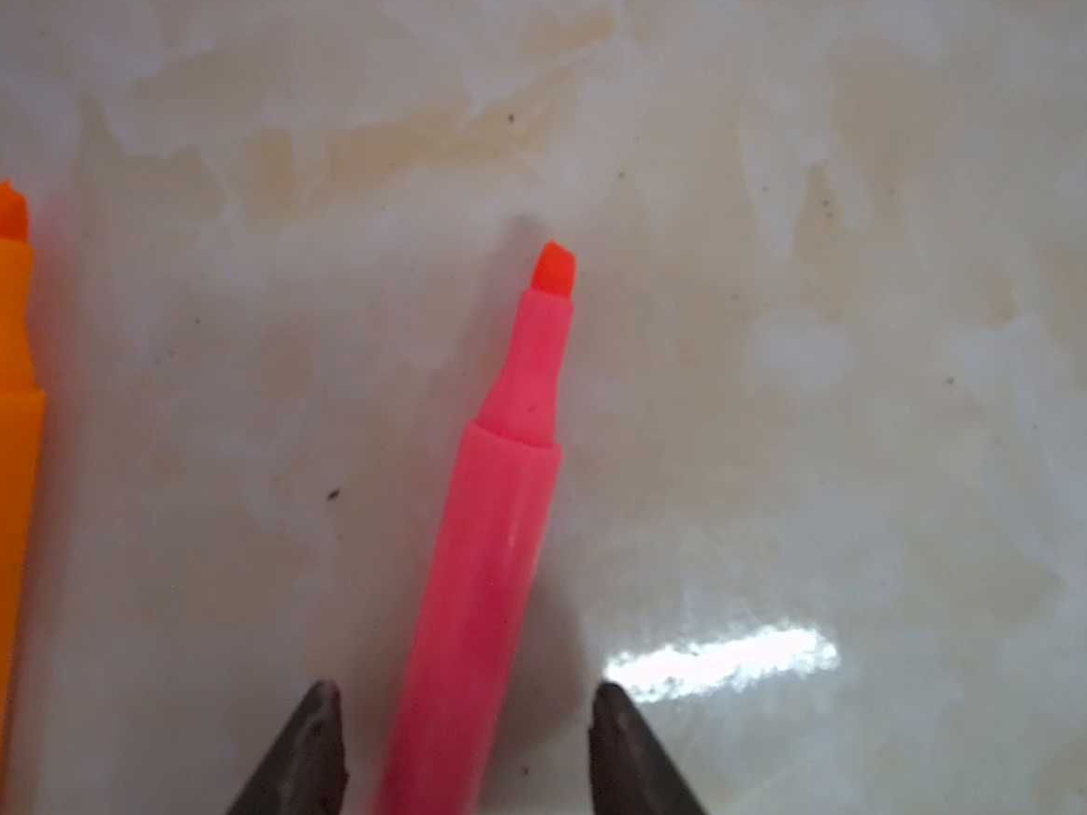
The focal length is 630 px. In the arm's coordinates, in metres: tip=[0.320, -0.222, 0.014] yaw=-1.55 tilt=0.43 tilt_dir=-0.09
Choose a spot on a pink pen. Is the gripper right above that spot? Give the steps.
Pink pen: at (464, 625)
Where the gripper would land: (456, 724)
Error right in the picture ≈ 0.000 m
Error up in the picture ≈ 0.015 m
Picture right, in the arm's axes = (cos(yaw), sin(yaw)) = (cos(-1.55), sin(-1.55)) = (0.021, -1.000)
Picture up, in the arm's axes = (-sin(yaw), cos(yaw)) = (1.000, 0.021)
Move = error right × picture right + error up × picture up = 0.000 × (0.021, -1.000) + 0.015 × (1.000, 0.021) = (0.015, 0.000) m
Goal = tip + move = (0.320, -0.222) + (0.015, 0.000) = (0.335, -0.222) m
Distance to move = √(0.015² + 0.000²) = 0.015 m
Lined up (within 0.02 m)? 0.015 < 0.02, so yes
